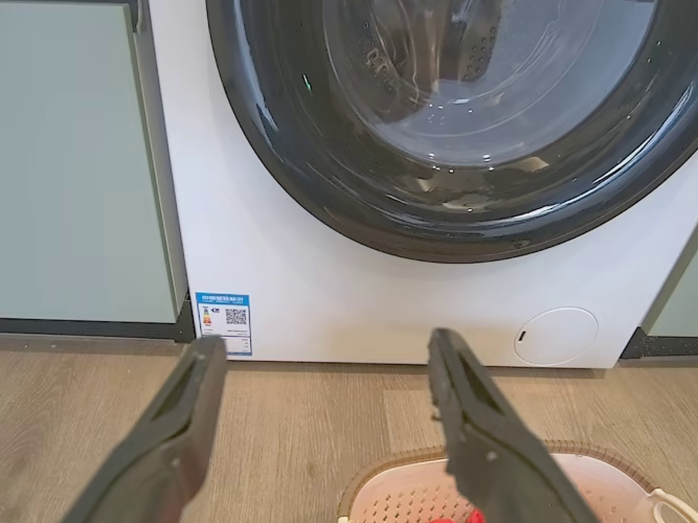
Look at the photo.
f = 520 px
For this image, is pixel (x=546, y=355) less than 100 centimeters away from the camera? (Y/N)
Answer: Y
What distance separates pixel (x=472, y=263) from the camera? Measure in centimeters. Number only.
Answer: 57
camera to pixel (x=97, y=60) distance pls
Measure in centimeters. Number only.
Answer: 47
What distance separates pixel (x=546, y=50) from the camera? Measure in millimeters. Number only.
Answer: 499
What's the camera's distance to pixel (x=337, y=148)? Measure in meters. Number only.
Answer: 0.52
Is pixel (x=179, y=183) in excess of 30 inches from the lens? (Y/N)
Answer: N
